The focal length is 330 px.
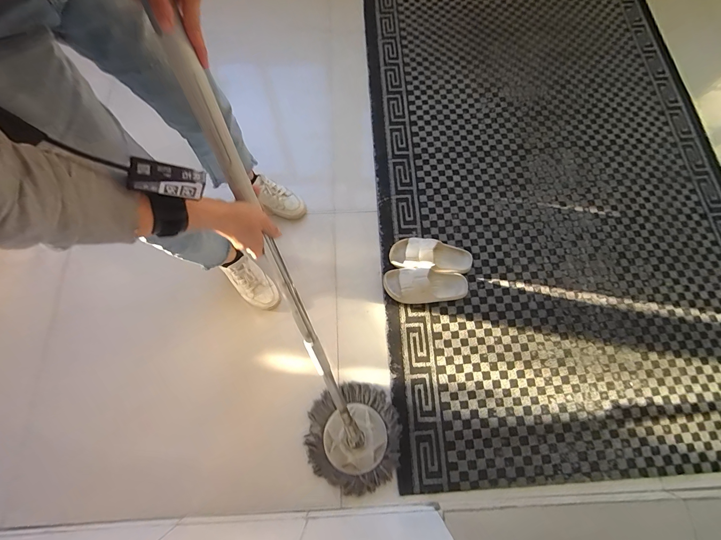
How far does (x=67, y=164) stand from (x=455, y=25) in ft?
4.849

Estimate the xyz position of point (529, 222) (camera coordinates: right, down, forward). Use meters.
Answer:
(0.534, -0.151, 1.052)

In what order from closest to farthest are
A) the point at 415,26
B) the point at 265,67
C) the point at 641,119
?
the point at 641,119
the point at 415,26
the point at 265,67

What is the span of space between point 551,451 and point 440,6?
5.205ft

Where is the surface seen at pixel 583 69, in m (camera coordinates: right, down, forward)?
(0.820, -0.740, 1.221)

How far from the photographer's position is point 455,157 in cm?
112.1

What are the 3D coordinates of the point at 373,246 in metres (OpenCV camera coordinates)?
(0.040, -0.071, 1.020)

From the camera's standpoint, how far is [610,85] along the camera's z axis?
121.0 cm

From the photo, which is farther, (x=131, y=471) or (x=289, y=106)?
(x=289, y=106)

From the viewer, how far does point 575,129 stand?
116.5 centimetres

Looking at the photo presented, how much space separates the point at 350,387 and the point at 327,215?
520 mm

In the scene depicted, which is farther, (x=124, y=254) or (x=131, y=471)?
(x=124, y=254)

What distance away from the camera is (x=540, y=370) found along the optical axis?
2.993ft

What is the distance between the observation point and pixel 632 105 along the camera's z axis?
1.184 metres

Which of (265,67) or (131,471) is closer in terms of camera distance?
(131,471)

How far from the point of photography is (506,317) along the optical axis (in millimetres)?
958

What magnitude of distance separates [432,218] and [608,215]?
569mm

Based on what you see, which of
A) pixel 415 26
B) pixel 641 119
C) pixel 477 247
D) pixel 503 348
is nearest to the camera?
pixel 503 348

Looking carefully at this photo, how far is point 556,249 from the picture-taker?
1.024 m

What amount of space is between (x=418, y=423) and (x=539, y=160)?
3.073 feet

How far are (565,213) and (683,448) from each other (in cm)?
70.0

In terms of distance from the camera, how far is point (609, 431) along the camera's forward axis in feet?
2.845

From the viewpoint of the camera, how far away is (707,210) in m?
1.087
